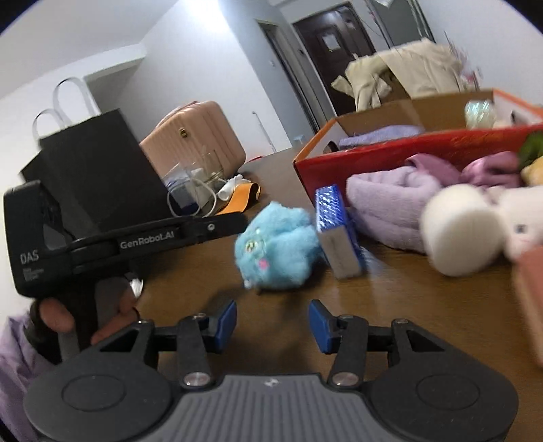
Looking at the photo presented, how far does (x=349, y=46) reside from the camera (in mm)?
3156

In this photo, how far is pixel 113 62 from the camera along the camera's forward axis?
207.8 cm

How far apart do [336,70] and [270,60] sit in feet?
5.525

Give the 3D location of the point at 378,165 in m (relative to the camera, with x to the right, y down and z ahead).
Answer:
(0.106, -0.081, 0.229)

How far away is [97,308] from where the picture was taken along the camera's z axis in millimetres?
144

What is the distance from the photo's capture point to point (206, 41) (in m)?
2.096

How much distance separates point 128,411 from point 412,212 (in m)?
0.194

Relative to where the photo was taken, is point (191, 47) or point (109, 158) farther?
point (191, 47)

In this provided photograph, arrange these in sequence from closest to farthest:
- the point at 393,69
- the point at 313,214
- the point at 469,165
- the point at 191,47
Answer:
the point at 469,165 → the point at 313,214 → the point at 393,69 → the point at 191,47

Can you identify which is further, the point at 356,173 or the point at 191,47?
the point at 191,47

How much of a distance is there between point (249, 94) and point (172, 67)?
1170 mm

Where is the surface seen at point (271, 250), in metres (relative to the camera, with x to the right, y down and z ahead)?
(-0.001, 0.004, 0.223)

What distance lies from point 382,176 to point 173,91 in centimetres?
347.5

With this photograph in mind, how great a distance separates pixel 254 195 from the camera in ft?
1.459

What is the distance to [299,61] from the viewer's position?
3274 mm

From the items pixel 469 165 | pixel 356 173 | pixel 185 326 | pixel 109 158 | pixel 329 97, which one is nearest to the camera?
pixel 185 326

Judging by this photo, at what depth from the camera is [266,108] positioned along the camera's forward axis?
8.211ft

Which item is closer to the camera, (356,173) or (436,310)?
(436,310)

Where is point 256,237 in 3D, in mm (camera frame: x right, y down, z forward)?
(-16, -8, 237)

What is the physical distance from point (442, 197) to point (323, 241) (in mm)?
93

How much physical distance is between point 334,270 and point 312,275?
0.031 metres

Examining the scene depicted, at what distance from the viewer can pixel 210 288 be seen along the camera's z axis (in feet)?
0.954

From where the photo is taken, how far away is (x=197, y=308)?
270 millimetres
